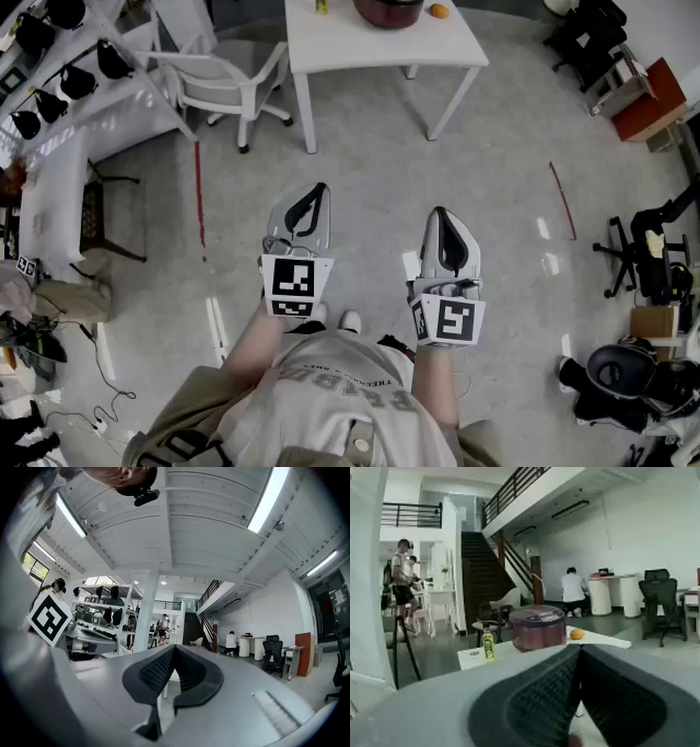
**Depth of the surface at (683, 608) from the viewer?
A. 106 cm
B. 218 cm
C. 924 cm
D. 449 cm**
B

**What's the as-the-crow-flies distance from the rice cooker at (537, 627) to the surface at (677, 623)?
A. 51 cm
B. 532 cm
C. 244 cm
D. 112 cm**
C

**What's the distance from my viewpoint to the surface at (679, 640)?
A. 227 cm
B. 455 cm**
A

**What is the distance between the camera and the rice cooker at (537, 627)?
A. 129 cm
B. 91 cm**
B

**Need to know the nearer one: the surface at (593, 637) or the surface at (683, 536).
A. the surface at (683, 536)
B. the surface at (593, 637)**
B

